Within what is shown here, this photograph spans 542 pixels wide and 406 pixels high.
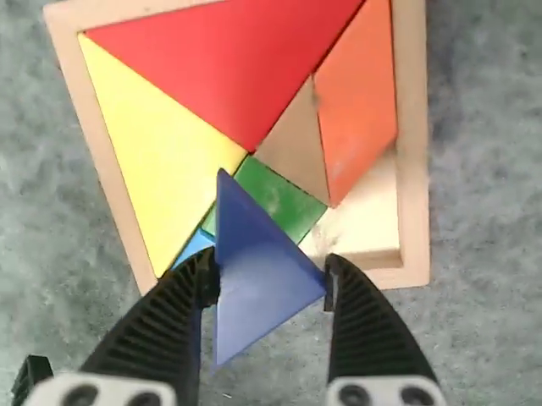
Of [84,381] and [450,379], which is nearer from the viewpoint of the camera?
[84,381]

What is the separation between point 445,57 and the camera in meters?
0.13

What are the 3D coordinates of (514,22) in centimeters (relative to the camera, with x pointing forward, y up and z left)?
(12.0, 5.5, -7.7)

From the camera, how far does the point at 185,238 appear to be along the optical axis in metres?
0.16

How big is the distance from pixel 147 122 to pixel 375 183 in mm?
87

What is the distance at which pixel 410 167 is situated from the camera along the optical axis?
137mm

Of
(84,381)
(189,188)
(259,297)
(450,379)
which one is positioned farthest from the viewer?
(450,379)

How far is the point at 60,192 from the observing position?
0.571ft

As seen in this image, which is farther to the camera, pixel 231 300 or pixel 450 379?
pixel 450 379

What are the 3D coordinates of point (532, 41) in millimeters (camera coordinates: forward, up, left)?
(121, 50, -84)

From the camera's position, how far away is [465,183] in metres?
0.14

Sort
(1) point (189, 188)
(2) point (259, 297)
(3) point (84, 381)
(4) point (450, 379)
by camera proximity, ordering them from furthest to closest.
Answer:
1. (4) point (450, 379)
2. (1) point (189, 188)
3. (2) point (259, 297)
4. (3) point (84, 381)

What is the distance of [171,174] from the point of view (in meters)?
0.15

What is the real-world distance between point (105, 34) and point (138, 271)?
0.10 meters

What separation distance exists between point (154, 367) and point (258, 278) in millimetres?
42

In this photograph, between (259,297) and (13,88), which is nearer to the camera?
(259,297)

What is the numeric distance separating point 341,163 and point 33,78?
0.414 ft

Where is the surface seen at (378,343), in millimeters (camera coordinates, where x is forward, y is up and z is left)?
(87, -33, -25)

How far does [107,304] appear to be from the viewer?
19.8 cm

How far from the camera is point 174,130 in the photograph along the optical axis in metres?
0.14

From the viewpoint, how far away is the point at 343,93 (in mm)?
128

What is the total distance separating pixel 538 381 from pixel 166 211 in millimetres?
180

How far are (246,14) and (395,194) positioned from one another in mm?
82
